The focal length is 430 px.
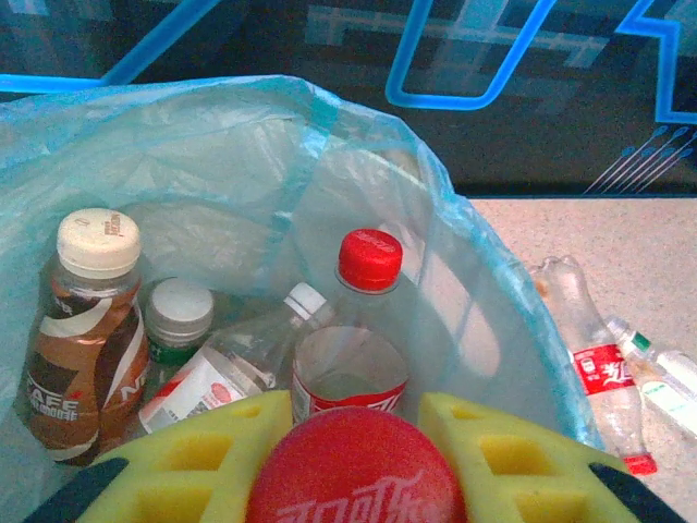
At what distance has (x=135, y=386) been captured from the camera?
0.784 feet

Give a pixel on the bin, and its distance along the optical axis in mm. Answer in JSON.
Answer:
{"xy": [479, 272], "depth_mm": 177}

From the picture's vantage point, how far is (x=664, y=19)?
1.360 feet

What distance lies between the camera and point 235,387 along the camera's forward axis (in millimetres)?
240

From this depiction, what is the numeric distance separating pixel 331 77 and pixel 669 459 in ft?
1.807

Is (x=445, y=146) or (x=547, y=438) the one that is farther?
(x=445, y=146)

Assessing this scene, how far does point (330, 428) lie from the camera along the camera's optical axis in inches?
2.57

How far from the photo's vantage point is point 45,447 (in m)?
0.229

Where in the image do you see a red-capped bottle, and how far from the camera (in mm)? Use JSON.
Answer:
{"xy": [354, 479], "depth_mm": 58}

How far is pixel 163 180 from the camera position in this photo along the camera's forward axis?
197mm

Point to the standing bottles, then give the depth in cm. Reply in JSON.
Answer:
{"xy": [365, 262], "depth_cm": 19.2}

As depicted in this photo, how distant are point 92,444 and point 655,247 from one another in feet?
2.424

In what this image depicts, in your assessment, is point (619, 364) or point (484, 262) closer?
point (484, 262)

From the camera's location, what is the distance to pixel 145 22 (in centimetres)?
32.9

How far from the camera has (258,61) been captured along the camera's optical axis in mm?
376

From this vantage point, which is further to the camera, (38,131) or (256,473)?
(38,131)

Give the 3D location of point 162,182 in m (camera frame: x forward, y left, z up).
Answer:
(0.198, 0.087, 0.037)

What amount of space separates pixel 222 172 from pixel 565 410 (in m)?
0.176

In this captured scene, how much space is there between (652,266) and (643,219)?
0.292 feet

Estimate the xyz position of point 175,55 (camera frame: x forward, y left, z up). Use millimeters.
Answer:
(356, 146, 175)
